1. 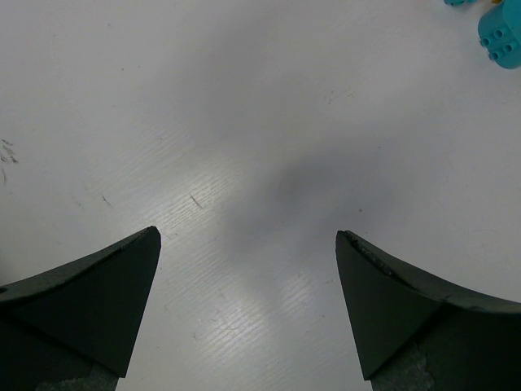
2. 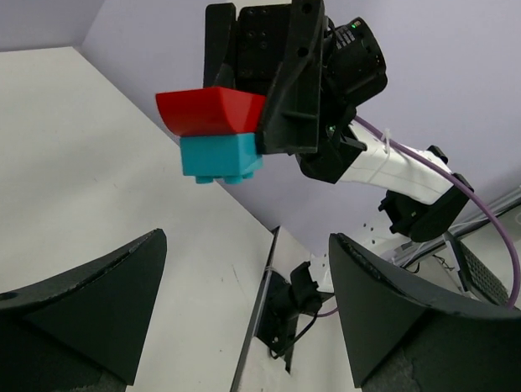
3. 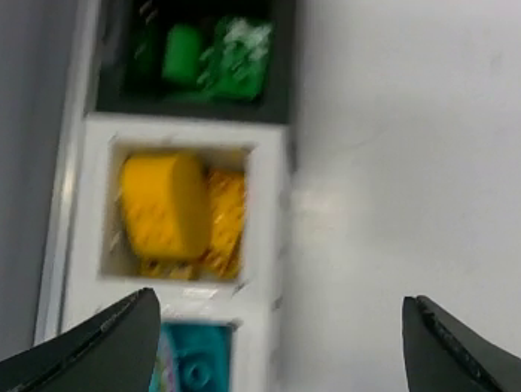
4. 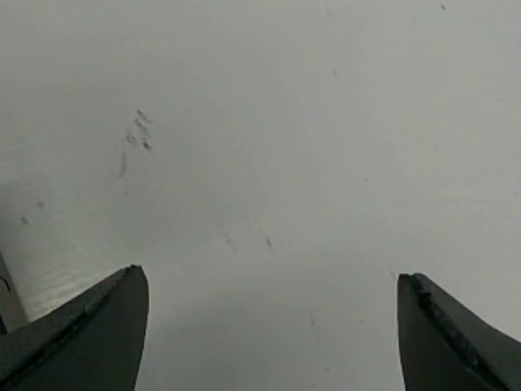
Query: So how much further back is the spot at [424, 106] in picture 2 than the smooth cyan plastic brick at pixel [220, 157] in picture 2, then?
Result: 23.2 in.
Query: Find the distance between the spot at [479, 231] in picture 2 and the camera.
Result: 36.5 in.
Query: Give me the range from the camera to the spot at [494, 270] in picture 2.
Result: 38.8 in.
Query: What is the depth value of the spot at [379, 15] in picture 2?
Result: 26.5 in.
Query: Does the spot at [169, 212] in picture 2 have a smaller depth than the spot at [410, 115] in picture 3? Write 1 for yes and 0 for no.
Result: 0
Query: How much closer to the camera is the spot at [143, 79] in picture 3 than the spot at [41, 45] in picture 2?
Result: 13.7 in.
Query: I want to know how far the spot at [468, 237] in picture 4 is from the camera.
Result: 17.5 in.
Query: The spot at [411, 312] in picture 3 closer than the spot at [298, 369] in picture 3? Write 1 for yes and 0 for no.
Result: 1
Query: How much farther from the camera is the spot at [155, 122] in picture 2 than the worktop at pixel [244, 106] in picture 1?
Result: 22.5 in.
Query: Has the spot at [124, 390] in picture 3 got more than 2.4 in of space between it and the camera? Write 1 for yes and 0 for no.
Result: 1
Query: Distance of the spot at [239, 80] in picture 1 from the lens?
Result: 12.1 in.
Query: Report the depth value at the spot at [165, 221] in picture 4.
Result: 15.6 in.
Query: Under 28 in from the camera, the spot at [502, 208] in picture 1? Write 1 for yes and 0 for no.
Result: 1
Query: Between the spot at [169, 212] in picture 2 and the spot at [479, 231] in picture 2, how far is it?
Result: 33.5 in.
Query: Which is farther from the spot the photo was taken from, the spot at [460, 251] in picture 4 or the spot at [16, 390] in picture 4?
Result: The spot at [460, 251] in picture 4.
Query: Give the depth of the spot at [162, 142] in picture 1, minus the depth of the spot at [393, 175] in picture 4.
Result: -5.3 in.
